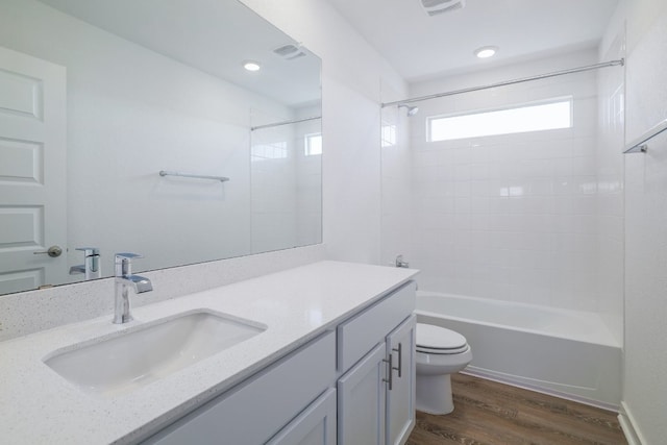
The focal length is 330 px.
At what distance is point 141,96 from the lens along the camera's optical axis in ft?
3.55

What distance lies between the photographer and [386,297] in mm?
1332

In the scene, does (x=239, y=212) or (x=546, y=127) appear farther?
(x=546, y=127)

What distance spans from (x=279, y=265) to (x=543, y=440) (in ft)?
5.38

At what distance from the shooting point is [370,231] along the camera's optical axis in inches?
99.1

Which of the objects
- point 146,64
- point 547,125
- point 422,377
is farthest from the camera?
point 547,125

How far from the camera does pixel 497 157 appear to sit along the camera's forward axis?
2.97 m

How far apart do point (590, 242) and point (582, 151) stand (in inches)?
28.8

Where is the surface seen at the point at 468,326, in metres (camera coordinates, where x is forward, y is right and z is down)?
(2.38, 0.98, 0.76)

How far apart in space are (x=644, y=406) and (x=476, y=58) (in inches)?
101

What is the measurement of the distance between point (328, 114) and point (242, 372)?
5.43ft

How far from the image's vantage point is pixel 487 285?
304 centimetres

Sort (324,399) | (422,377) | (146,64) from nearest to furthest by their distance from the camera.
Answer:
1. (324,399)
2. (146,64)
3. (422,377)

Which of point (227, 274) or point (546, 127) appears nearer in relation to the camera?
point (227, 274)

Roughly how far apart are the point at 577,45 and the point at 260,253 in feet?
9.52

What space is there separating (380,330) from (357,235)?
1127mm

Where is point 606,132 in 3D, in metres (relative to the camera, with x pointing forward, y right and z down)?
(2.32, 1.93, -0.63)

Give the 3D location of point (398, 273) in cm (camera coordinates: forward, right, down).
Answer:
(155, 31, 24)

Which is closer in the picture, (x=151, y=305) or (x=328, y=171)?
(x=151, y=305)

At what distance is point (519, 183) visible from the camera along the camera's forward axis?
9.45 feet

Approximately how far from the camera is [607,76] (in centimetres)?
230

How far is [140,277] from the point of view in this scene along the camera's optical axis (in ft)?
2.83

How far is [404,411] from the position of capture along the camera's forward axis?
1.56m
